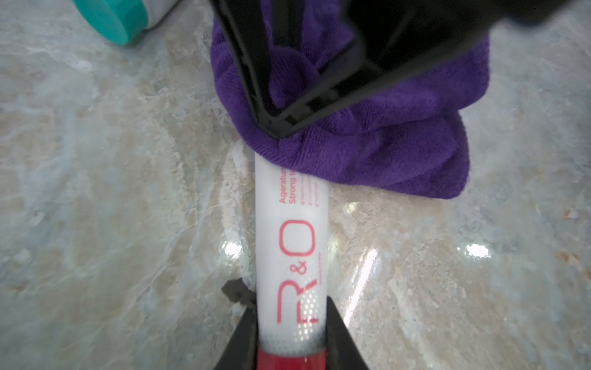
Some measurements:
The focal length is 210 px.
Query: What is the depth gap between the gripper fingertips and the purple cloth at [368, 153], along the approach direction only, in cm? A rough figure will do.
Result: Something like 3 cm.
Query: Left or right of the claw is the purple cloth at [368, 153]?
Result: Looks like right.
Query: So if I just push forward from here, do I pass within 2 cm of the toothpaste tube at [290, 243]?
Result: no
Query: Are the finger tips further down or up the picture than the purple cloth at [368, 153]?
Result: In the picture, the finger tips appear further down.
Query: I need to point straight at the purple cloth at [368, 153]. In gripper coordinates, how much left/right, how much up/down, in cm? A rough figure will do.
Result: Move 4 cm to the right and 6 cm up.
